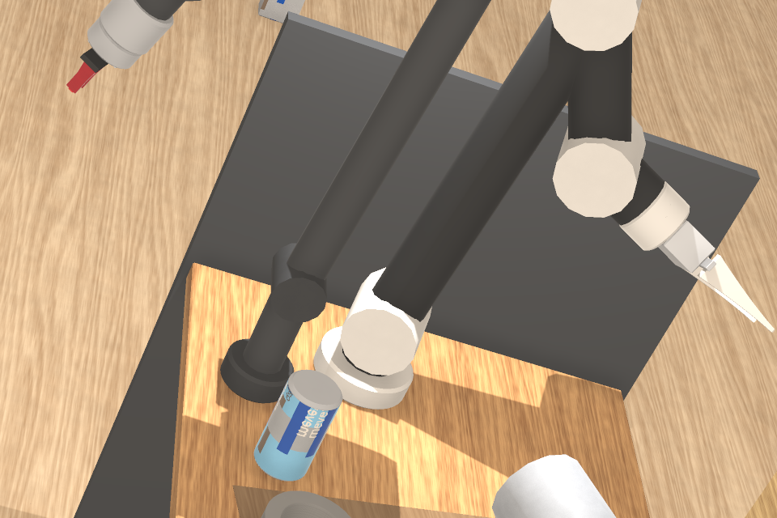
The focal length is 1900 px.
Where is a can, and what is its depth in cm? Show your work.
Pixel: (298, 425)
Edge pixels: (272, 476), (323, 374)
Apparent size = sqrt((323 - 272)**2 + (476 - 374)**2) = 114 px
Actual size ~ 13.4 cm
Distance from the camera = focal length * actual size / apparent size = 1900 * 13.4 / 114 = 223.3 cm
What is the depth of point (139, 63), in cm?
452.7
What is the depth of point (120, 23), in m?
1.996
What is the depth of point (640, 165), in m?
2.179
